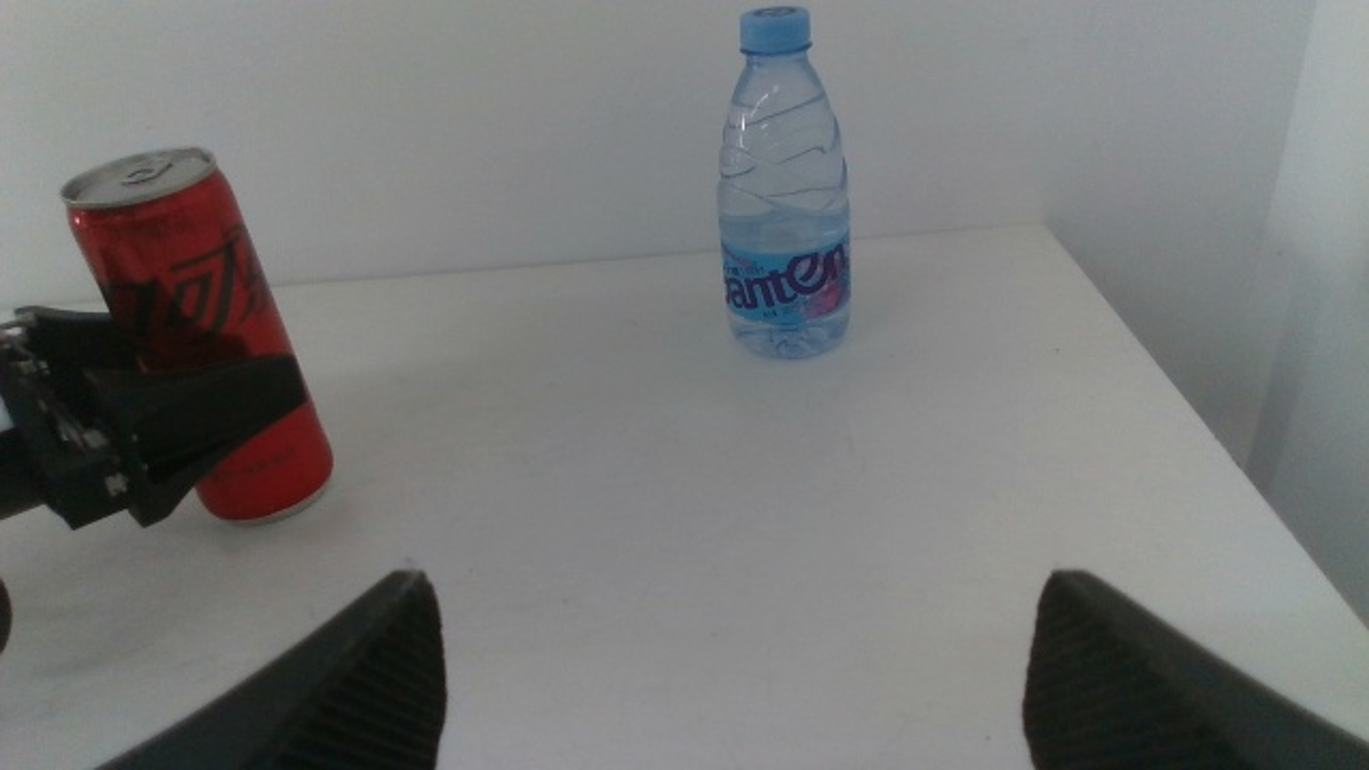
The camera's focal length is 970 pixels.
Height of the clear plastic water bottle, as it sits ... 15.8 cm
